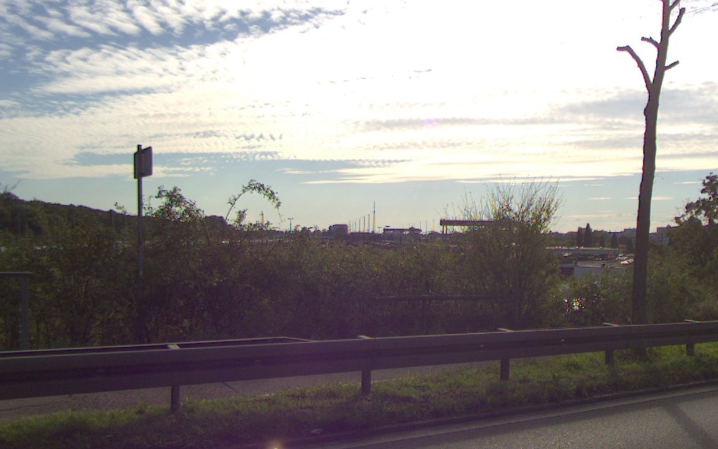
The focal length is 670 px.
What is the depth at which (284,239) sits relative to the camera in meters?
11.2

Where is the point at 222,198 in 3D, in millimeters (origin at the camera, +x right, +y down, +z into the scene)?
(-2195, -394, 10855)

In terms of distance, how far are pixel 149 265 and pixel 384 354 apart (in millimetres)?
3913

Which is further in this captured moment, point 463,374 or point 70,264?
point 70,264

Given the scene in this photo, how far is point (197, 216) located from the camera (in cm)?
1019

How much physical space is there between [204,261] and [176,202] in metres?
1.25

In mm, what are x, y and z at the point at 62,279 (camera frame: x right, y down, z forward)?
(-4464, 800, 10114)

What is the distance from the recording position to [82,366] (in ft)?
17.0

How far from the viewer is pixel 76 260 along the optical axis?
28.4ft

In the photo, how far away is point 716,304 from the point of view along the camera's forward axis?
17980mm

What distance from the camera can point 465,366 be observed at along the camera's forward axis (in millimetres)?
8284

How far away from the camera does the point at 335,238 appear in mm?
10825

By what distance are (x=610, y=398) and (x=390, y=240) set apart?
5.38 meters

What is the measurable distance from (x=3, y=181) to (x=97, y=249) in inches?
237

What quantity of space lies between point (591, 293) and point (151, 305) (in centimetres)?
1012

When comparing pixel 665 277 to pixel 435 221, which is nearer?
pixel 435 221

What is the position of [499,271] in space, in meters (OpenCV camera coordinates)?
(2.77, 0.90, 13.05)

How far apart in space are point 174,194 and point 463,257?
5746 millimetres

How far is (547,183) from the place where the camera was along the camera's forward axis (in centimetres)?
1363

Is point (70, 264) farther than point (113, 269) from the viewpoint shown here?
No

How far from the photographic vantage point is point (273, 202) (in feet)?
37.9

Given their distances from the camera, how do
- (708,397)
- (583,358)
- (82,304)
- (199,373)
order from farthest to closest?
(583,358) > (82,304) > (708,397) > (199,373)

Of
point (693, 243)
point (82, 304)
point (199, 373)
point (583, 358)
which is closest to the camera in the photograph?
point (199, 373)
